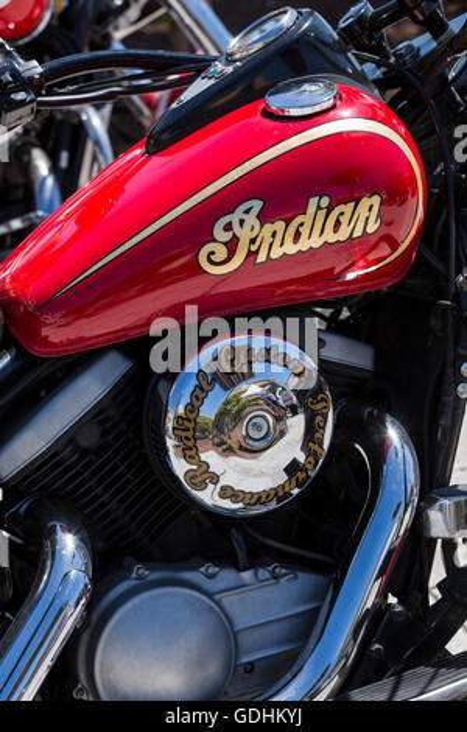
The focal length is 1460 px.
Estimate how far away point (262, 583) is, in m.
1.640
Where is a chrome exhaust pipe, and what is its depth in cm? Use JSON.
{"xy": [363, 559], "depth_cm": 158.8}
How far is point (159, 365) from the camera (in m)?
1.536
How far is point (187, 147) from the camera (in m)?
1.535
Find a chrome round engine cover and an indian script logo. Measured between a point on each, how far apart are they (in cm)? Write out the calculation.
Chrome round engine cover: pixel (248, 424), depth: about 154.0 cm
Indian script logo: pixel (285, 232), depth: about 152.2 cm
Offset in the image plane: about 20.4 cm
Depth offset = 154.0 - 152.2 = 1.8 cm
Distance = sqrt(offset in the image plane^2 + depth offset^2) = sqrt(20.4^2 + 1.8^2) = 20.5 cm
